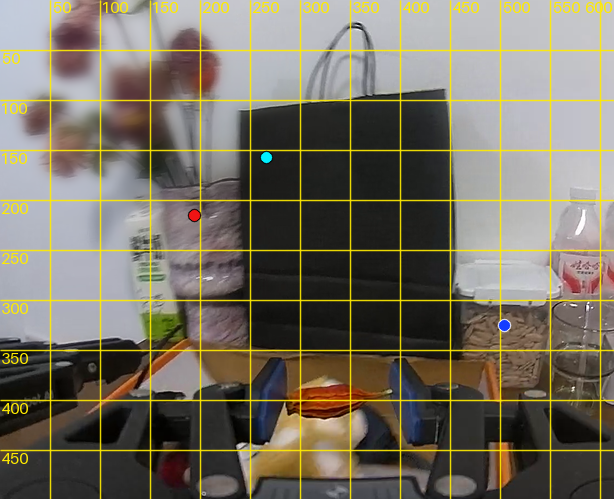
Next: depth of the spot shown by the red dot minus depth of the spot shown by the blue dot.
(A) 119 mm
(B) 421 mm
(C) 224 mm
(A)
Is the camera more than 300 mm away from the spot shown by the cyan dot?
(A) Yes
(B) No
(A)
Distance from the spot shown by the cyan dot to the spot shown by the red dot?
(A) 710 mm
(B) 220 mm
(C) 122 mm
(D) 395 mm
(C)
